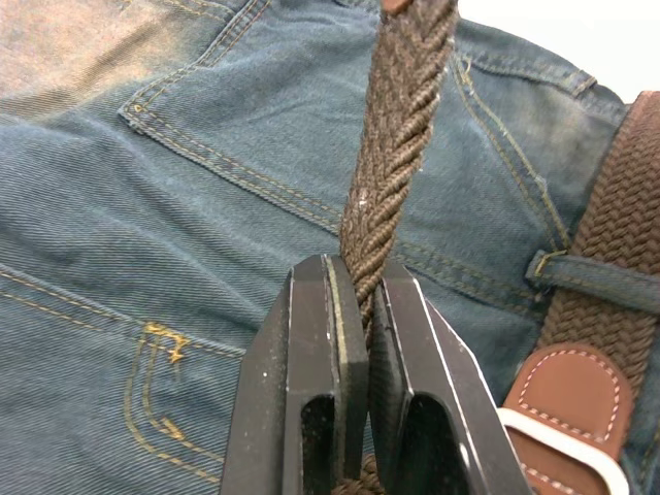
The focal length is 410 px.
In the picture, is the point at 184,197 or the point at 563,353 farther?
the point at 184,197

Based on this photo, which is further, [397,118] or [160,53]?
[160,53]

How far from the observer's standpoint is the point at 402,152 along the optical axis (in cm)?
7.1

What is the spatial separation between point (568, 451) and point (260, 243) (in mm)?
124

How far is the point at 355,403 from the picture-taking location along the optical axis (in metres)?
0.064

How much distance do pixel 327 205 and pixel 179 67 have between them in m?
0.112

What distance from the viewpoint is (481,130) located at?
202 millimetres

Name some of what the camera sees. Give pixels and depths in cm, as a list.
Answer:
- braided belt (397,134): 7.2 cm

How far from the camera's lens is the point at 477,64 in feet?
0.748

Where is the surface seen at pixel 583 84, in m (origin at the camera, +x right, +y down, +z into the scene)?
(0.133, -0.084, 0.210)

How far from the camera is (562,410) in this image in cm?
12.4

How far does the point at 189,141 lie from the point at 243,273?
0.241 feet

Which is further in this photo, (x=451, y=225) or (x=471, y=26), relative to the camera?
(x=471, y=26)

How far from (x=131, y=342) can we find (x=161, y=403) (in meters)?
0.025

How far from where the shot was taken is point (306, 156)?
0.192 meters

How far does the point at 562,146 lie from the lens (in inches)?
7.49

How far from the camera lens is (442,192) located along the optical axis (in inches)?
7.24

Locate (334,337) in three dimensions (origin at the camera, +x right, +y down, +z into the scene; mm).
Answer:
(1, 15, 65)
